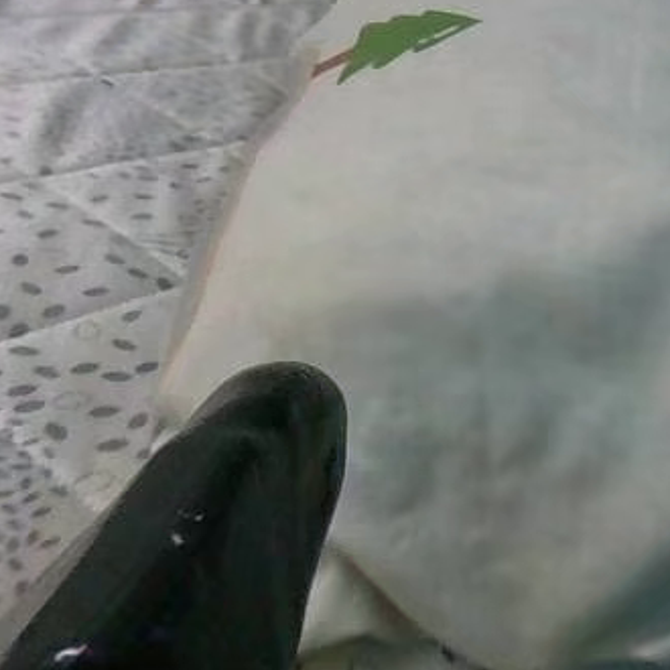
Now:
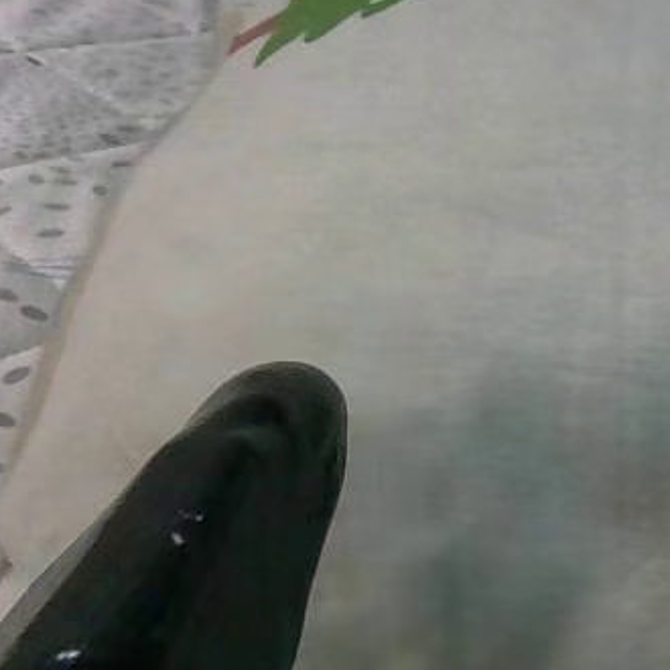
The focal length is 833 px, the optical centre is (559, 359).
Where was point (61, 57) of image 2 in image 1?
[130, 80]
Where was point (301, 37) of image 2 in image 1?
[370, 65]
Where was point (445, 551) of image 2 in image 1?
[476, 380]
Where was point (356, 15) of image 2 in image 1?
[409, 51]
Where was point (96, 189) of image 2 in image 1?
[172, 185]
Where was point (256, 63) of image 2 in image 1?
[338, 83]
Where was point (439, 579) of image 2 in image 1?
[472, 398]
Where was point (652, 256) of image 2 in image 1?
[605, 197]
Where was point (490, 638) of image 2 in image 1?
[504, 436]
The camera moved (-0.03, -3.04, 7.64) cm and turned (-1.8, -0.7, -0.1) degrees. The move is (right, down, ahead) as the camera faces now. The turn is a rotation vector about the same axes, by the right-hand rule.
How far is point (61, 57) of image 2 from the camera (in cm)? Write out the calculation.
Same point in image 1: (130, 80)
Lens distortion: small
Without the rotation = (130, 80) rotated by (1.8, 0.7, 0.1) degrees = (139, 52)
Shift in x = 139 - 61 = 78 px
Pixels from centre = 139 - 559 = -420 px
Depth = (focal length × move right - pixels from centre × move ahead) / shift = (833 × (-0.03) - (-420) × 7.64) / 78 = (-24.99 - (-3208.8)) / 78 = 3183.81 / 78 = 40.8 cm
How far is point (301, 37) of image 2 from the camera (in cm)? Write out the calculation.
Same point in image 1: (370, 65)
Lens distortion: small
Without the rotation = (370, 65) rotated by (1.8, 0.7, 0.1) degrees = (379, 36)
Shift in x = 379 - 301 = 78 px
Pixels from centre = 379 - 559 = -180 px
Depth = (focal length × move right - pixels from centre × move ahead) / shift = (833 × (-0.03) - (-180) × 7.64) / 78 = (-24.99 - (-1375.2)) / 78 = 1350.21 / 78 = 17.3 cm
